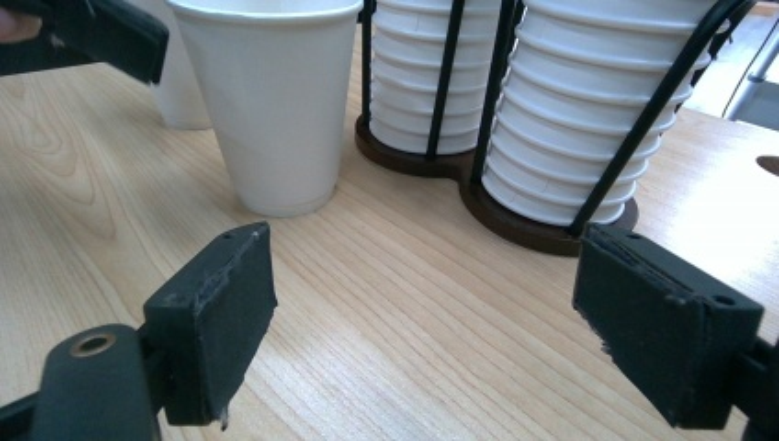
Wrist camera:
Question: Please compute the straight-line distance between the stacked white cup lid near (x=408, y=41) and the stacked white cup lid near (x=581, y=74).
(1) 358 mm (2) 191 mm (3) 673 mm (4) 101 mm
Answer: 4

